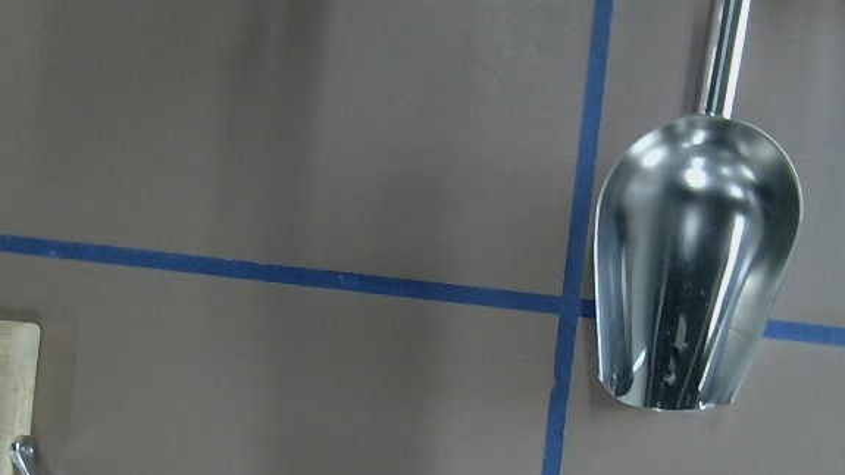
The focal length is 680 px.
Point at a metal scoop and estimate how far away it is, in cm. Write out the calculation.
Location: (700, 212)
Edge pixels: (614, 166), (798, 224)
Apparent span = √((798 − 614)² + (224 − 166)²) = 193 px
Real span ≈ 9.0 cm
Depth = focal length × real span ÷ apparent span = 680 × 9.0 ÷ 193 = 31.7 cm
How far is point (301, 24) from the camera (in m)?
0.37
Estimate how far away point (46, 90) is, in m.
0.38
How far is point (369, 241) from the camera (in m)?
0.37
